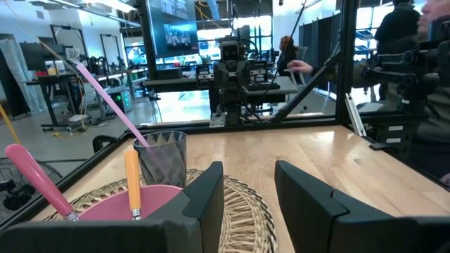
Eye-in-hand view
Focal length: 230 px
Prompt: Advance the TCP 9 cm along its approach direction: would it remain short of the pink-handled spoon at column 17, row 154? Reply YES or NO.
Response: YES

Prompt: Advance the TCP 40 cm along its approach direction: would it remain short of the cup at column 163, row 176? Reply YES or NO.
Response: NO

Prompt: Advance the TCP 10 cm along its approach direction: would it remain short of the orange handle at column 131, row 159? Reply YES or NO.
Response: YES

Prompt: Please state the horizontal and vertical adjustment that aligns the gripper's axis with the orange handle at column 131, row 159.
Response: left by 15.1 cm, down by 10.1 cm

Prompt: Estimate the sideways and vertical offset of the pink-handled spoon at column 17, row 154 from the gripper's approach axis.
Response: left by 23.3 cm, down by 5.2 cm

